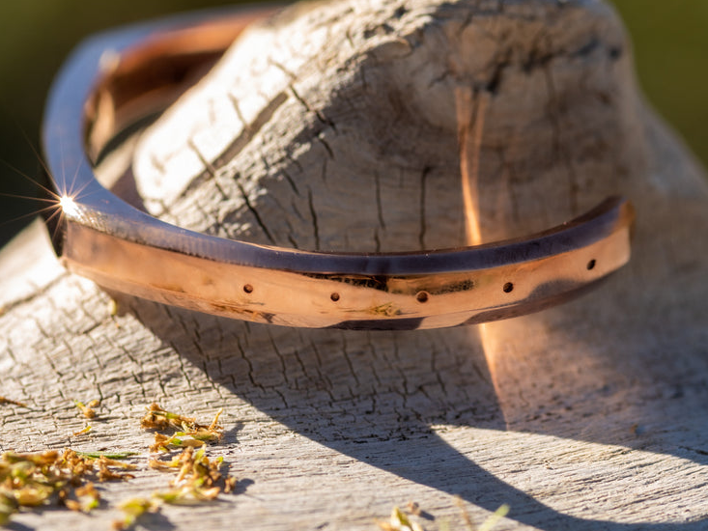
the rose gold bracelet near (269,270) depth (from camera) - 141 mm.
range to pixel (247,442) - 147 mm.
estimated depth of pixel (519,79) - 167 mm.
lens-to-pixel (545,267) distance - 146 mm.
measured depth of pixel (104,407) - 151 mm.
